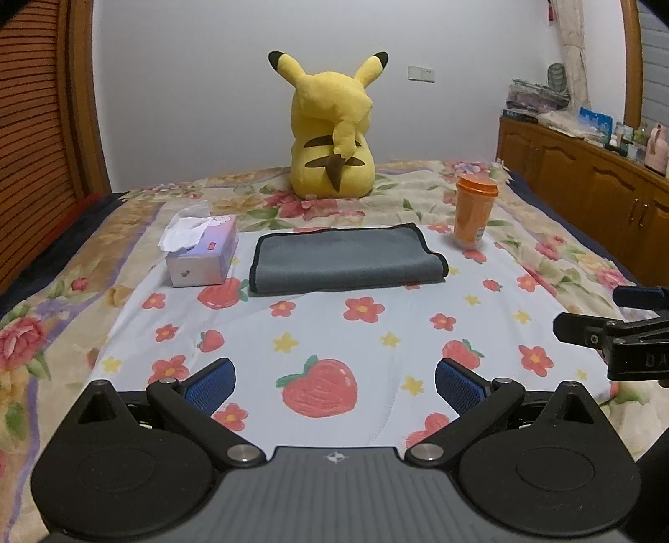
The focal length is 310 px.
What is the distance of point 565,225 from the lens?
764 millimetres

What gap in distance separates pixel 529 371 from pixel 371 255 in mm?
303

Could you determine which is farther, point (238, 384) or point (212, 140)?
point (212, 140)

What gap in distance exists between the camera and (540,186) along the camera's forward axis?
56.40 inches

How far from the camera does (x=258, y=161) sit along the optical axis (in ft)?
5.460

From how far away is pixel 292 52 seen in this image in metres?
1.319

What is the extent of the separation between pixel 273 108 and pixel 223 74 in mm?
366

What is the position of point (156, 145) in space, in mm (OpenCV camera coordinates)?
(-1087, -858, 1482)

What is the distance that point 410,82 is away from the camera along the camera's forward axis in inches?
58.86

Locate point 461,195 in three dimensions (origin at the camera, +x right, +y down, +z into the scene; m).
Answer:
(0.225, -0.172, 0.519)

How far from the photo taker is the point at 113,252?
0.549 metres

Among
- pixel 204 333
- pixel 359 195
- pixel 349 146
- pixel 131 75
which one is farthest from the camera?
pixel 131 75

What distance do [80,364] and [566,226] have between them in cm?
119.7

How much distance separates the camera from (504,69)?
4.670 feet

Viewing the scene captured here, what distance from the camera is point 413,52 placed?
54.22 inches

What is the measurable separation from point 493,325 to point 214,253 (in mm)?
410

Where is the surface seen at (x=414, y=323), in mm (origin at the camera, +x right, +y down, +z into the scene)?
(98, 45, 393)

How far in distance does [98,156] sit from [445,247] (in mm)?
1971

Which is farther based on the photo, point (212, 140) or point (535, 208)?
point (212, 140)

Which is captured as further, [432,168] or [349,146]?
[432,168]

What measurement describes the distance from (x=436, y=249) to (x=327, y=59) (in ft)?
4.811

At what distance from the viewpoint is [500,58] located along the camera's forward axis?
1377 mm

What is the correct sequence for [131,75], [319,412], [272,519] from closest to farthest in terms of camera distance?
[272,519], [319,412], [131,75]
